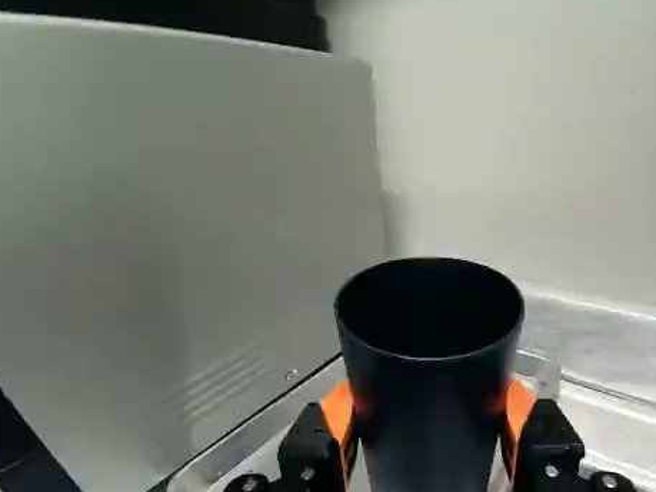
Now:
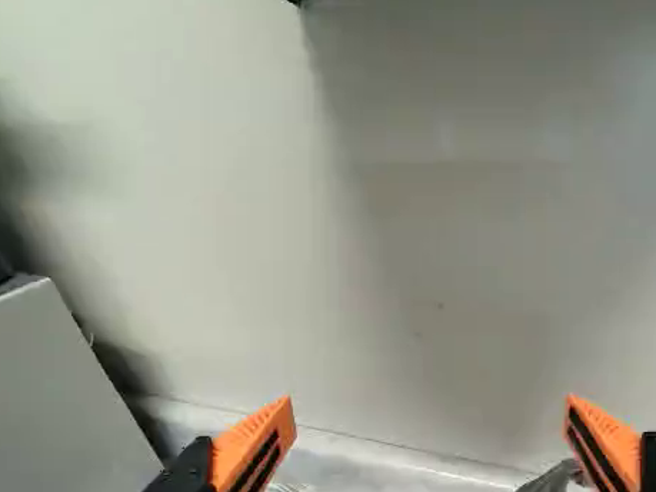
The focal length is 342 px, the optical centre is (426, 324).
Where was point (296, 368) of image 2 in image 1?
[574, 196]
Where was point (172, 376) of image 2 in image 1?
[411, 224]
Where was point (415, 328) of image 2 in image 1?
out of view
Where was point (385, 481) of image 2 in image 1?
[653, 346]
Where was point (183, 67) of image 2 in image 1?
out of view
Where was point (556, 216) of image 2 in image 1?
out of view
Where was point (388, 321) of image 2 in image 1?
out of view
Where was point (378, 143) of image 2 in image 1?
out of view
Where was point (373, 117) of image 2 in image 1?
out of view
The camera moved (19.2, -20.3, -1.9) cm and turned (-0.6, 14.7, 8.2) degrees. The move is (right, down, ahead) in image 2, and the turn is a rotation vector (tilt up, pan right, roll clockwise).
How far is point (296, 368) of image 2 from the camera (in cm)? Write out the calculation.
In image 1: (574, 196)
Lens distortion: small
Without the rotation = (574, 196) rotated by (0.6, -14.7, -8.2) degrees = (461, 188)
Parallax in y = 188 - 368 = -180 px
Pixels from centre = 188 - 324 = -136 px
Depth = (focal length × move down - pixels from centre × move ahead) / parallax = (342 × (-20.3) - (-136) × (-1.9)) / (-180) = (-6942.6 - 258.4) / (-180) = -7201 / (-180) = 40.0 cm
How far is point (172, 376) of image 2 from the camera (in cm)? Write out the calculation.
In image 1: (411, 224)
Lens distortion: small
Without the rotation = (411, 224) rotated by (0.6, -14.7, -8.2) degrees = (305, 225)
Parallax in y = 225 - 376 = -151 px
Pixels from centre = 225 - 324 = -99 px
Depth = (focal length × move down - pixels from centre × move ahead) / parallax = (342 × (-20.3) - (-99) × (-1.9)) / (-151) = (-6942.6 - 188.1) / (-151) = -7130.7 / (-151) = 47.2 cm
